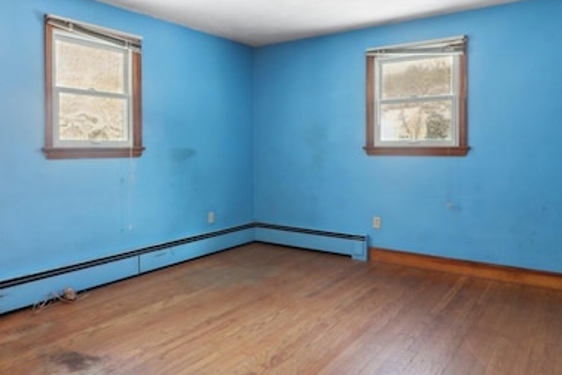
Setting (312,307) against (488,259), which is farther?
(488,259)

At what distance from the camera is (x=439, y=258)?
4420mm

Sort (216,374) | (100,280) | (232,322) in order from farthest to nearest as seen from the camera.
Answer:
(100,280)
(232,322)
(216,374)

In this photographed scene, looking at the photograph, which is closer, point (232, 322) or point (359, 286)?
point (232, 322)

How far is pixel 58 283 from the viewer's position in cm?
325

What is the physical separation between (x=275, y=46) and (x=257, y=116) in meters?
0.89

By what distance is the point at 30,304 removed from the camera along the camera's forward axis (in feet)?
10.1

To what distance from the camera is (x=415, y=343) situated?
9.26 ft

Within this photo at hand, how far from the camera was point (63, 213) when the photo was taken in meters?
3.28

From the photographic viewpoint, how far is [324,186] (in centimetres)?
499

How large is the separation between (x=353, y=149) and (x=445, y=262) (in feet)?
4.63

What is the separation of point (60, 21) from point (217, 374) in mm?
2759

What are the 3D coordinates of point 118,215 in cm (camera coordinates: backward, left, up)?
(-372, 146, -24)

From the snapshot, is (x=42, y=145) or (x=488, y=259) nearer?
(x=42, y=145)

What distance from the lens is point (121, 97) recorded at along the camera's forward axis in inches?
145

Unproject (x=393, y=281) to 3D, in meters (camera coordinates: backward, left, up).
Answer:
(-4.04, -0.96, -0.81)

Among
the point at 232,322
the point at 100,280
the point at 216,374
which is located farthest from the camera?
the point at 100,280

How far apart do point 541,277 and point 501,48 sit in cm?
199

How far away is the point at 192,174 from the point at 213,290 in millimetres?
1389

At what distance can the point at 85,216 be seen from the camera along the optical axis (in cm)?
344

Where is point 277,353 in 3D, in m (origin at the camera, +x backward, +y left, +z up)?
(-2.61, 0.04, -0.94)

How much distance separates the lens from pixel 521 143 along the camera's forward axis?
395 cm

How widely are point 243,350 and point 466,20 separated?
3.49 metres
